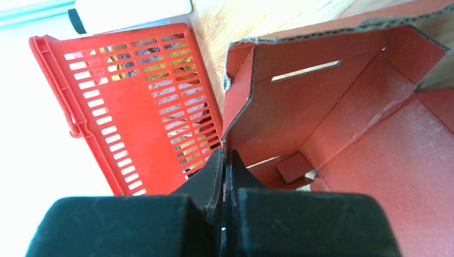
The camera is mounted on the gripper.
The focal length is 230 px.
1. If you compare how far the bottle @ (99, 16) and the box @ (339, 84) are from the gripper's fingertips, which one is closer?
The box
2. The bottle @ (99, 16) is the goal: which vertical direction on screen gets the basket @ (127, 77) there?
Up
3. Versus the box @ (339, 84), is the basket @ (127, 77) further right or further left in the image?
Left
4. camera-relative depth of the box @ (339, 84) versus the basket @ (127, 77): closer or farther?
Closer
